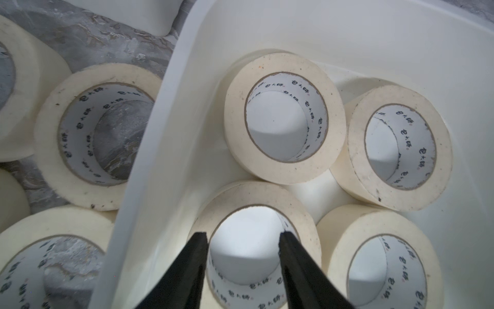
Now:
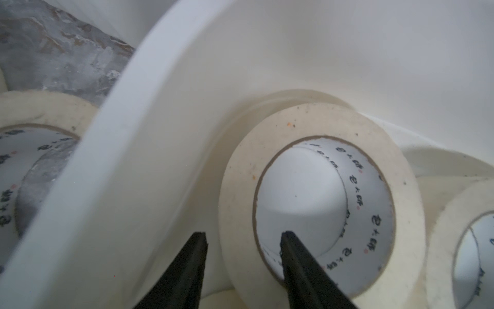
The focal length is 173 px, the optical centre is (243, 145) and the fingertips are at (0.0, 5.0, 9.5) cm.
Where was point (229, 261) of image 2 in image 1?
[235, 148]
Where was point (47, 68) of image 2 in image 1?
[96, 56]
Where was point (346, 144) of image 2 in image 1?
[295, 75]
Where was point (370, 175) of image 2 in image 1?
[312, 93]
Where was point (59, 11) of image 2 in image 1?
[96, 17]
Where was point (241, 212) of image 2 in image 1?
[238, 119]
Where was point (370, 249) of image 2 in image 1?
[318, 137]
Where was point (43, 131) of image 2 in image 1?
[114, 87]
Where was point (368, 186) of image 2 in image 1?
[313, 101]
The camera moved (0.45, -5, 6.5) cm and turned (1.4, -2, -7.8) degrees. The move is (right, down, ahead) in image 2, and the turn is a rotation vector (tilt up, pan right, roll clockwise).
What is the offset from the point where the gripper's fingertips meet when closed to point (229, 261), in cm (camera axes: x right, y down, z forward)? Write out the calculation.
Match in image 1: (235, 148)
Lens distortion: small
Without the rotation = (235, 148) rotated by (-1.4, 2, 7.8) degrees = (240, 152)
Disparity in y = 152 - 261 = -109 px
Pixels from centre = 152 - 145 = 7 px
Depth = (focal length * move down - pixels from centre * move ahead) / disparity = (173 * (-5) - 7 * 6.5) / (-109) = (-865 - 45.5) / (-109) = -910.5 / (-109) = 8.4 cm
Right of the camera ≈ -0.7 cm
Down from the camera ≈ 5.3 cm
From the fingertips = (right, down, depth) - fingertips = (-0.7, 5.3, 8.4) - (0.0, 5.0, 9.5) = (-0.7, 0.3, -1.1) cm
Between the fingers? yes
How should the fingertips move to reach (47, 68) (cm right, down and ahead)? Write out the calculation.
Match in image 1: (96, 56)
Lens distortion: small
Without the rotation = (96, 56) rotated by (-1.4, 2, 7.8) degrees = (120, 46)
Disparity in x = 120 - 47 = 73 px
Pixels from centre = 120 - 243 = -123 px
Depth = (focal length * move right - pixels from centre * move ahead) / disparity = (173 * 0.45 - (-123) * 6.5) / 73 = (77.85 - (-799.5)) / 73 = 877.35 / 73 = 12.0 cm
Right of the camera ≈ -13.6 cm
Down from the camera ≈ -5.0 cm
From the fingertips = (right, down, depth) - fingertips = (-13.6, -5.0, 12.0) - (0.0, 5.0, 9.5) = (-13.6, -10.0, 2.5) cm
Between the fingers? no
